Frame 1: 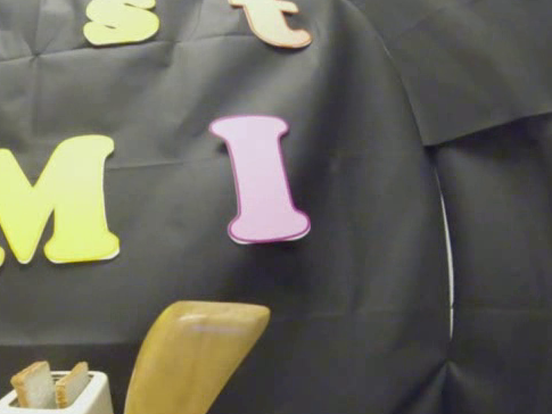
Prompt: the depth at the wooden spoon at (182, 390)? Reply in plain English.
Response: I'd estimate 3.1 inches.

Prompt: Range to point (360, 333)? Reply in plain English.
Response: Depth: 29.3 inches.

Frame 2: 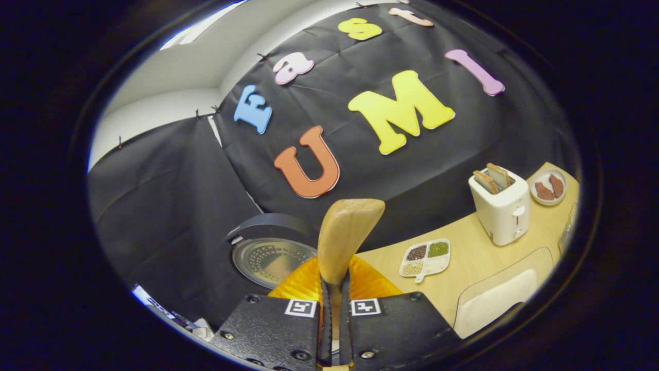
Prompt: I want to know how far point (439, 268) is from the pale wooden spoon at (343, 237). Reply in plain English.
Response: approx 18.3 inches

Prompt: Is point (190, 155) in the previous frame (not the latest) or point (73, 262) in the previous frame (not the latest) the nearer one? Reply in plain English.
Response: Point (73, 262) in the previous frame (not the latest), it seems.

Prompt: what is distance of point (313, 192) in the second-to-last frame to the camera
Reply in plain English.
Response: It's about 31.6 inches away.

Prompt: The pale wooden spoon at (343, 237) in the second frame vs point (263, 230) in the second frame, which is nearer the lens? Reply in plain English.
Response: The pale wooden spoon at (343, 237) in the second frame sits closer.

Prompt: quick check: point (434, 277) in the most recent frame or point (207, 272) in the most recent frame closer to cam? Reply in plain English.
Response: Point (434, 277) in the most recent frame is nearer.

